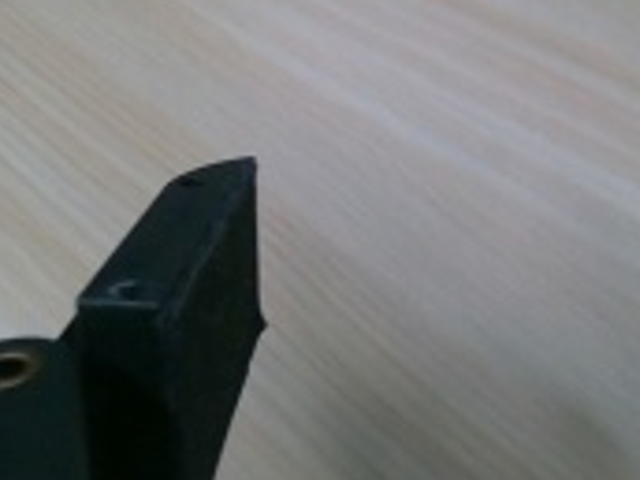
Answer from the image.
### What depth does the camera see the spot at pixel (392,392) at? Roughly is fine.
Its depth is about 13 cm.

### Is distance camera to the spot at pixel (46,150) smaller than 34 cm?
yes

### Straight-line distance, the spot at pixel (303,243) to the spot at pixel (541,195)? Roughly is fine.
Estimated: 4 cm.

